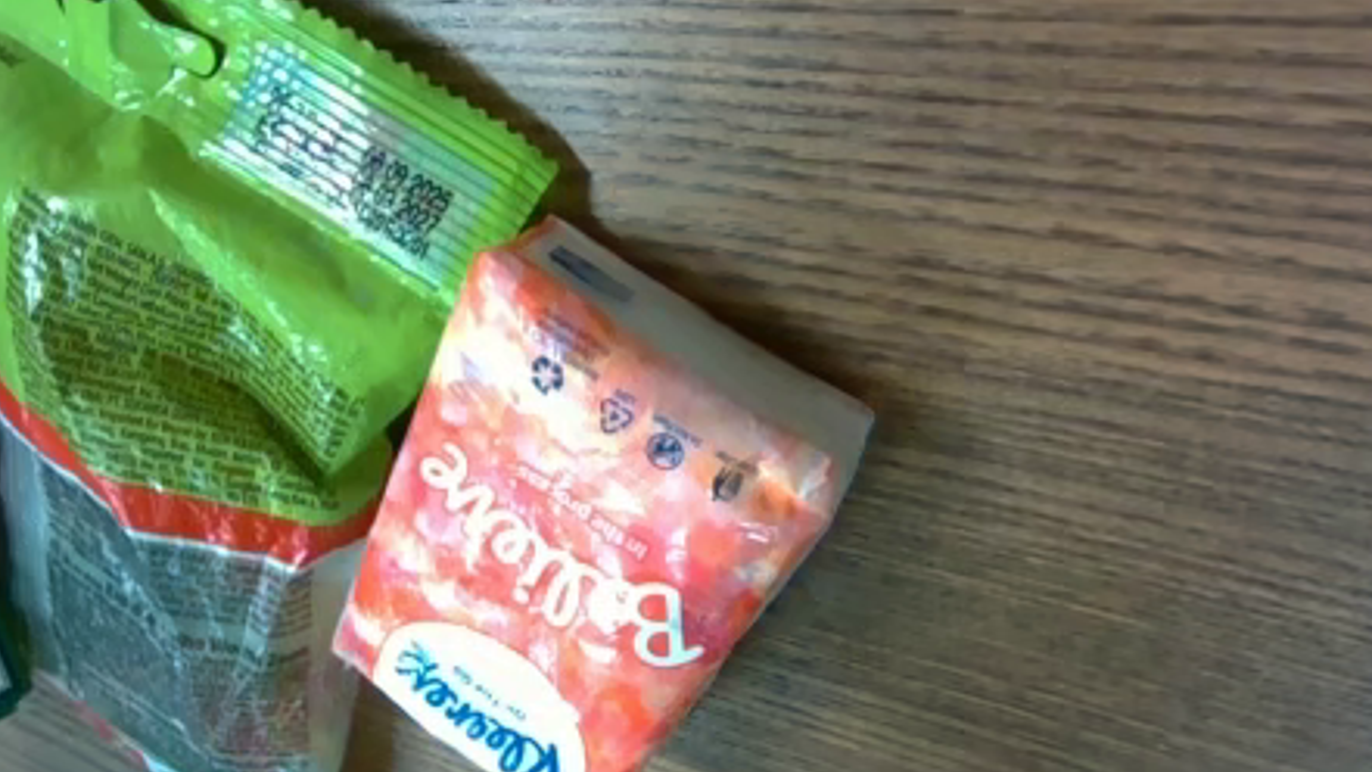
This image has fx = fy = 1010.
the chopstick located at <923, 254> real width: No chopstick in view
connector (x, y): Not in frame
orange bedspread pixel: Not visible
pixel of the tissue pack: <583, 530>
